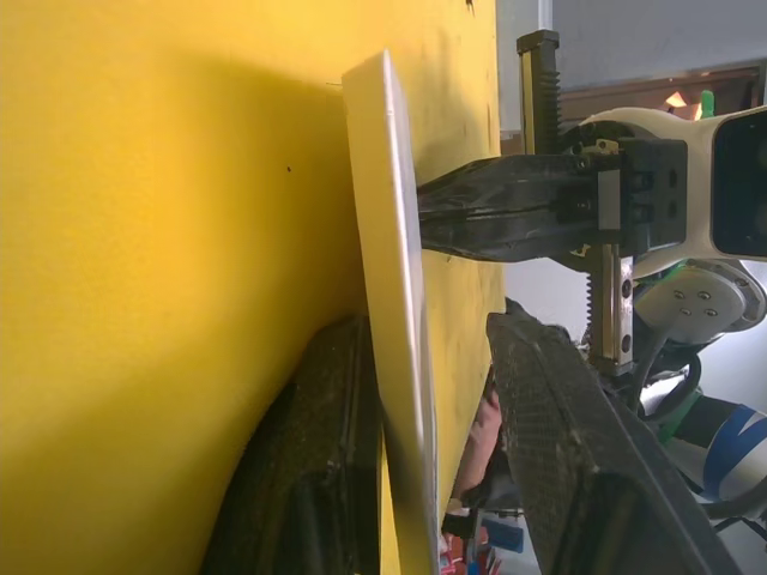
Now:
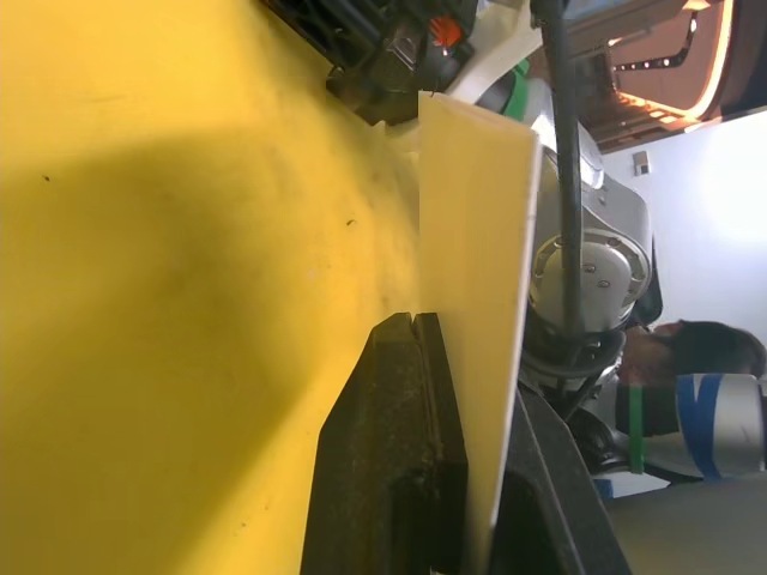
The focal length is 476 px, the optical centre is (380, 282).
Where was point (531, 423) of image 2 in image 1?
on the gripper
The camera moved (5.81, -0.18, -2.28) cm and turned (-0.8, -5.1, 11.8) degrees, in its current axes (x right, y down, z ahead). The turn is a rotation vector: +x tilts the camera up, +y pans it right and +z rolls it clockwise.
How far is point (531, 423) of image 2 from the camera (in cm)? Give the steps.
In image 1: it moves with the camera, so can't triangulate
Depth ≈ 6.5 cm
